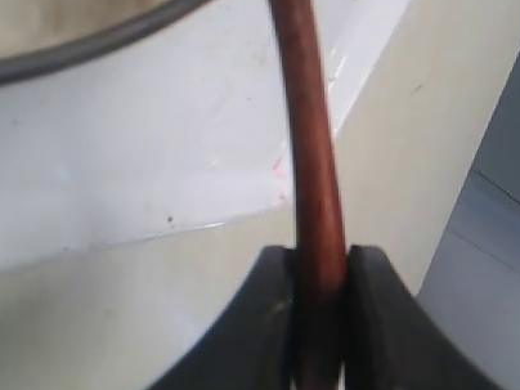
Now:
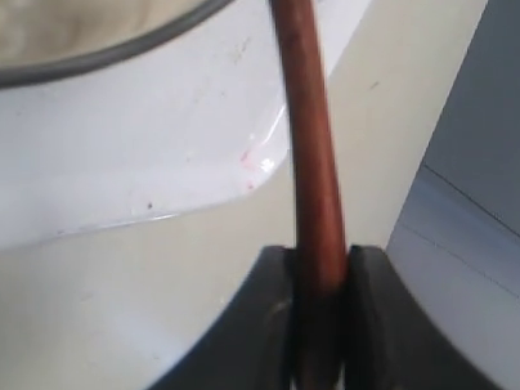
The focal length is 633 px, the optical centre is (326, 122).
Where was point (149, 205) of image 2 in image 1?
[169, 218]
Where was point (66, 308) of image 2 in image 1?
[83, 326]
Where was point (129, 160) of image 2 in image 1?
[145, 170]
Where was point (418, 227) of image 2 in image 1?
[467, 234]
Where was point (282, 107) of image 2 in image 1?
hidden
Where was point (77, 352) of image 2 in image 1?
[98, 370]
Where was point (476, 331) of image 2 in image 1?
out of view
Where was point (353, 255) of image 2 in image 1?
on the gripper
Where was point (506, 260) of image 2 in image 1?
out of view
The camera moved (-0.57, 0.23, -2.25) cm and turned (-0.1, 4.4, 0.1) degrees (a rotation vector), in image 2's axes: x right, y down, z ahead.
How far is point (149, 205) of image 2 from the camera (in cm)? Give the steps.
Same point in image 1: (169, 218)
Lens distortion: small
Corrected for the turn = (169, 218) rotated by (0.1, -4.4, -0.1) degrees = (117, 219)
Parallax in x = 117 - 149 = -32 px
Pixels from centre = 117 - 326 = -209 px
Depth = (focal length × move right - pixels from centre × move ahead) / parallax = (633 × (-0.57) - (-209) × (-2.25)) / (-32) = (-360.81 - 470.25) / (-32) = -831.06 / (-32) = 26.0 cm
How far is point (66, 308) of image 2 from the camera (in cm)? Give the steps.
Same point in image 1: (83, 326)
Lens distortion: small
Corrected for the turn = (83, 326) rotated by (0.1, -4.4, -0.1) degrees = (26, 332)
Parallax in x = 26 - 66 = -40 px
Pixels from centre = 26 - 326 = -300 px
Depth = (focal length × move right - pixels from centre × move ahead) / parallax = (633 × (-0.57) - (-300) × (-2.25)) / (-40) = (-360.81 - 675) / (-40) = -1035.81 / (-40) = 25.9 cm
